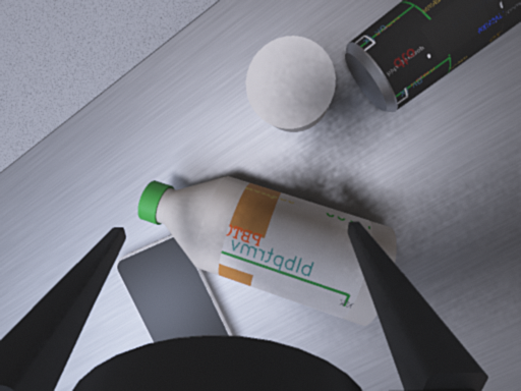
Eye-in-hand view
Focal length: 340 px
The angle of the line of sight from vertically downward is 12°.
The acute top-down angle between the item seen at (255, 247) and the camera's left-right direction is 16°.
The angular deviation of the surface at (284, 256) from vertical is 84°.
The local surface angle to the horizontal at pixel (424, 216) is 0°.
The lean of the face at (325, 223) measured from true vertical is 35°.
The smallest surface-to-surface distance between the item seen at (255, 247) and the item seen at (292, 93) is 4.1 cm.
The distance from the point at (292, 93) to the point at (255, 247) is 9.6 cm.
